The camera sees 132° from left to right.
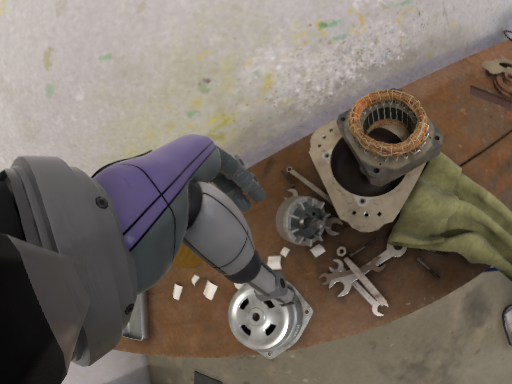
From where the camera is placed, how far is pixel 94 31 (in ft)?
0.619

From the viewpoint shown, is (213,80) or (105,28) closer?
(105,28)

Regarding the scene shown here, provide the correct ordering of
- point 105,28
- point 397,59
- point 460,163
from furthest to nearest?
1. point 397,59
2. point 460,163
3. point 105,28

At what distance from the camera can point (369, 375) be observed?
22.73 inches

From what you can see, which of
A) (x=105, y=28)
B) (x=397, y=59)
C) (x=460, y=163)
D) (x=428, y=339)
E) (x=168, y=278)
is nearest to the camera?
(x=105, y=28)

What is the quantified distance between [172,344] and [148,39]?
0.550 metres

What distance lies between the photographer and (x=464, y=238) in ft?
0.590

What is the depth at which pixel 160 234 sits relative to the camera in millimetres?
63

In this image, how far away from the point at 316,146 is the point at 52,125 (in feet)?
1.559

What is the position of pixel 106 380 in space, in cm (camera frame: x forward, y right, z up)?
(80.4, -93.2, -117.5)

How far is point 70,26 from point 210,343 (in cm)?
55.3

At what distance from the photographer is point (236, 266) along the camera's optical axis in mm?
102

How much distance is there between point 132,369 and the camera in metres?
1.005

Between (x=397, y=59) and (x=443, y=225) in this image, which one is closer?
(x=443, y=225)

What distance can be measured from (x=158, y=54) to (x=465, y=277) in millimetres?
516

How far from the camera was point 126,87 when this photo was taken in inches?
10.98

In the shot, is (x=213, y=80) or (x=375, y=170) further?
(x=213, y=80)

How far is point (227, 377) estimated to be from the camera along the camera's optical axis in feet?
2.785

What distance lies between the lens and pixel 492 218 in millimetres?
176

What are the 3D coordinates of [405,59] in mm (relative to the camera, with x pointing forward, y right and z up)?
(316, 296, 262)

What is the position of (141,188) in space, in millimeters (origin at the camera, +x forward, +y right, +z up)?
(64, -36, 1)

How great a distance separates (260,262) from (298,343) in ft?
0.801

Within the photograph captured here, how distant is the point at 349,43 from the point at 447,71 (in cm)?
23.1
